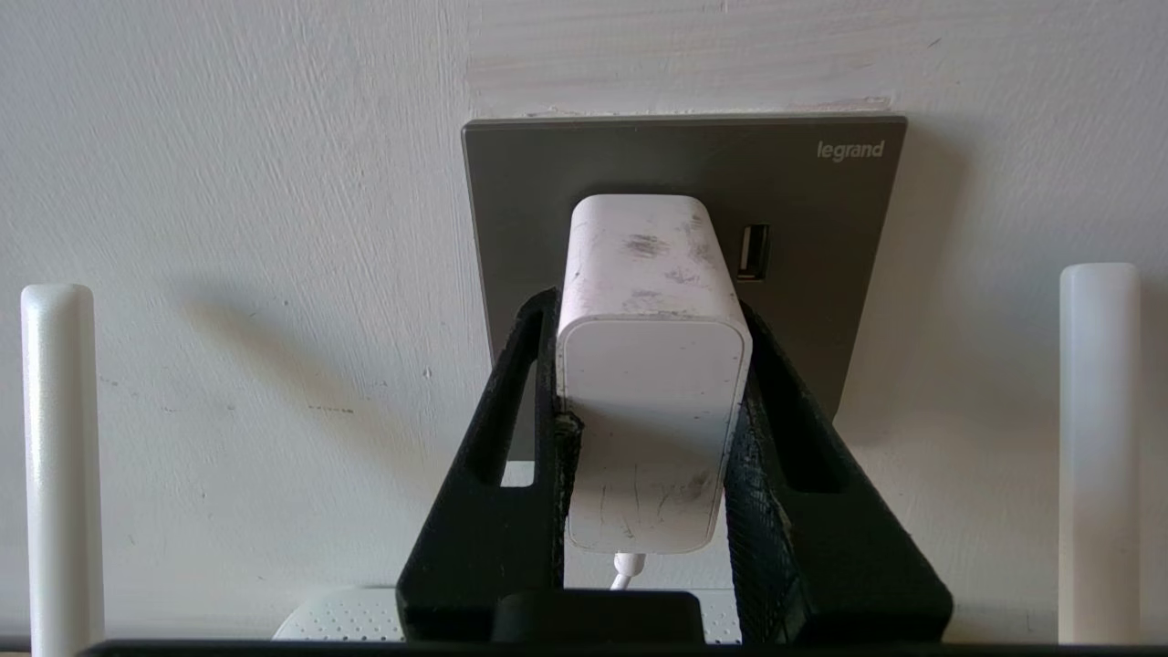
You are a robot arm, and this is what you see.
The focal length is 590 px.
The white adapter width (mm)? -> 27
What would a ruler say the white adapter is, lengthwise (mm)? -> 66
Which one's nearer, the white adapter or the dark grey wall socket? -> white adapter
